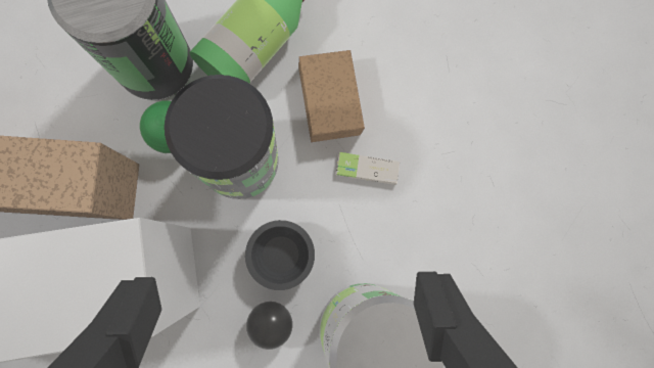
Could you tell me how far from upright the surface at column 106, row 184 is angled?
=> 0 degrees
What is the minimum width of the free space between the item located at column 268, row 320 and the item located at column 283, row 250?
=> 1 centimetre
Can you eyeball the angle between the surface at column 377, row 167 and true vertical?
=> 90 degrees
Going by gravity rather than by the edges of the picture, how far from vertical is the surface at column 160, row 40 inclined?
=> 0 degrees
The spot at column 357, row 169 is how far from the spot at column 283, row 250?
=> 9 centimetres
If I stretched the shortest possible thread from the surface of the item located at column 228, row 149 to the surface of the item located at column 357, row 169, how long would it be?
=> 5 centimetres
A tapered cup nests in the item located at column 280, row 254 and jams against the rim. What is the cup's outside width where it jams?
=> 5 centimetres
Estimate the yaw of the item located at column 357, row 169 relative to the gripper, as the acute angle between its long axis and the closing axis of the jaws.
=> 9 degrees
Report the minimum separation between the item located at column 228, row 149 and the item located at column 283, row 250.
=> 3 centimetres
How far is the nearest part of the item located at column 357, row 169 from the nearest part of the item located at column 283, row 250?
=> 6 centimetres
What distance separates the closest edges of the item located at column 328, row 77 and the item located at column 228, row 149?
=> 3 centimetres
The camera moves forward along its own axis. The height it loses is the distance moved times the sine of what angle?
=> 81 degrees
